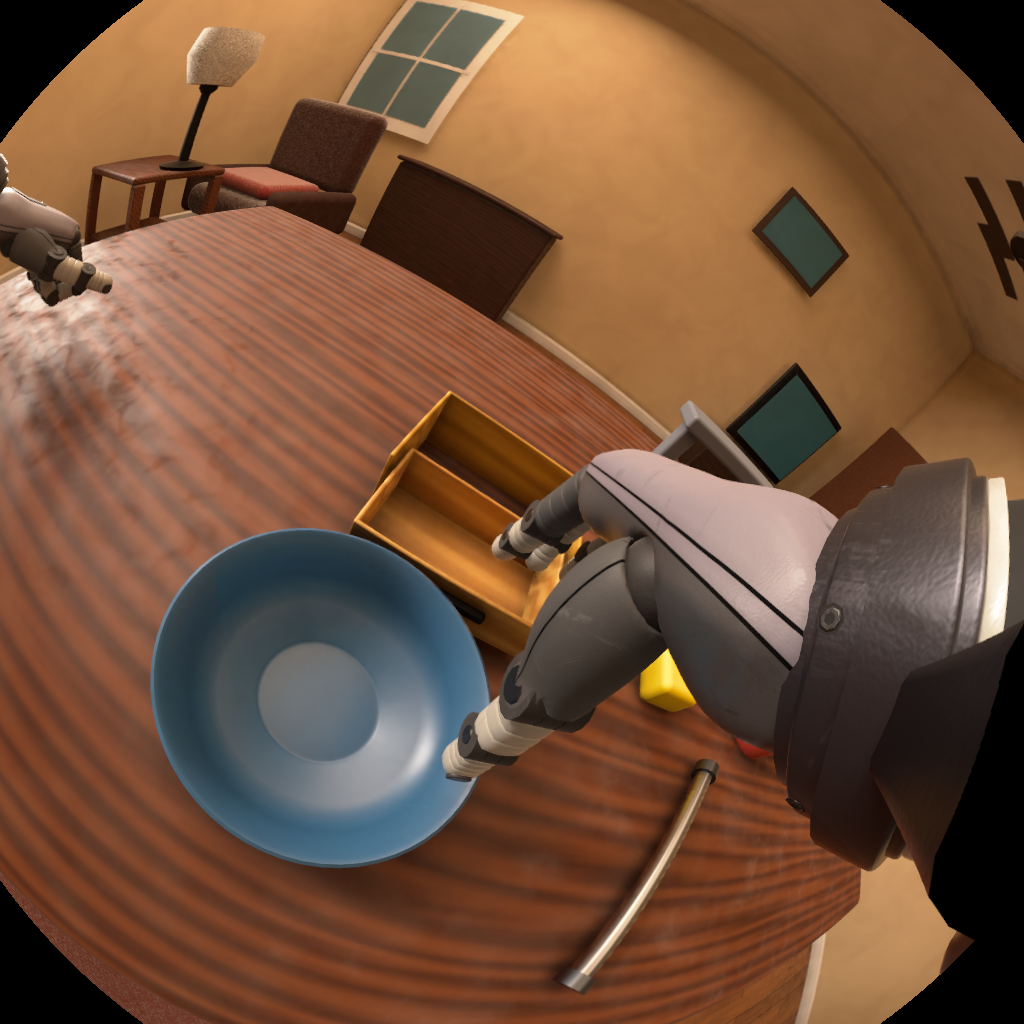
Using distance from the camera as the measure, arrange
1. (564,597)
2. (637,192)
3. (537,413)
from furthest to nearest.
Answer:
(637,192), (537,413), (564,597)

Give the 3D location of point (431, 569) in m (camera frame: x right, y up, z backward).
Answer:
(-0.043, -0.030, -0.197)

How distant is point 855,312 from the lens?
6.642ft

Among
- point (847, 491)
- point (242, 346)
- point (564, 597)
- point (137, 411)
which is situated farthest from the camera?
point (847, 491)

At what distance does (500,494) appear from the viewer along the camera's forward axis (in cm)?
33.5

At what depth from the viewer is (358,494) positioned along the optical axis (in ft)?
0.83

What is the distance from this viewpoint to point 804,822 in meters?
0.28

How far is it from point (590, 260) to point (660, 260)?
0.56m

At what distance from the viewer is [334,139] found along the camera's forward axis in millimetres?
1380

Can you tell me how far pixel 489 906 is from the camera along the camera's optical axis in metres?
0.13

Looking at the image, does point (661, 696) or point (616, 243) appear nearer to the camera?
point (661, 696)

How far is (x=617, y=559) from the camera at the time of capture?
0.08 m

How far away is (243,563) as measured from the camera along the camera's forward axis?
0.14 metres

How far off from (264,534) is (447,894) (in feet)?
0.68

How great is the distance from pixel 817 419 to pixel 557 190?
117.68 inches

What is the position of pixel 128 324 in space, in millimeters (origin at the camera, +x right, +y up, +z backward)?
(-356, 174, -191)

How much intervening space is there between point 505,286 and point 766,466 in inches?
113.88

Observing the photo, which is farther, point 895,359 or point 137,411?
point 895,359

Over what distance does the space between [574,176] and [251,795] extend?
11.168ft

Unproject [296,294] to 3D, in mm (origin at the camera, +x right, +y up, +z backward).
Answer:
(-256, 258, -349)

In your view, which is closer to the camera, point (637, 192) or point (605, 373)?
point (637, 192)

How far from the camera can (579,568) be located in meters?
0.08

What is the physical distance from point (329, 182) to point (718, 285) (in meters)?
2.96
